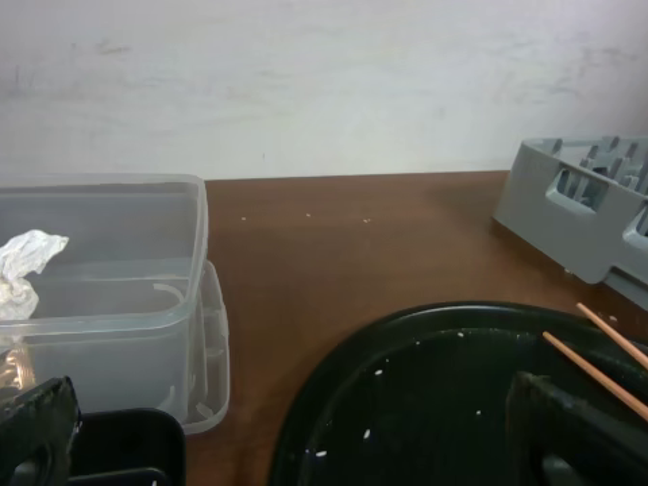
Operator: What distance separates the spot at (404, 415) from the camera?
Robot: 29.9 cm
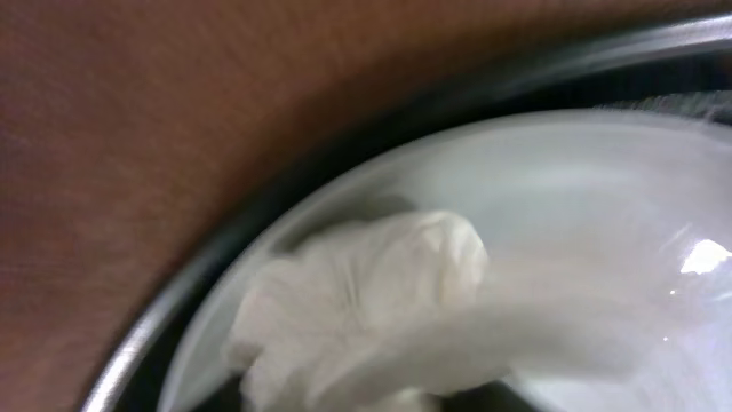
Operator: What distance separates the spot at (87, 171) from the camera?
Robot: 11.0 cm
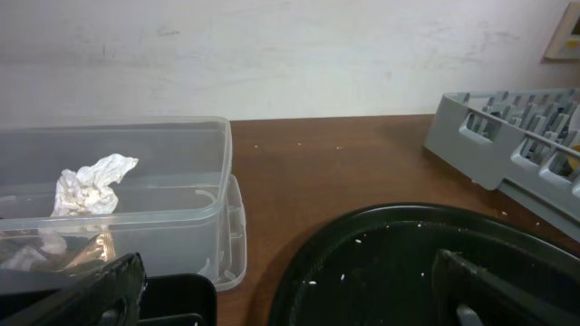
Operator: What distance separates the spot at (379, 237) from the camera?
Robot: 34.3 cm
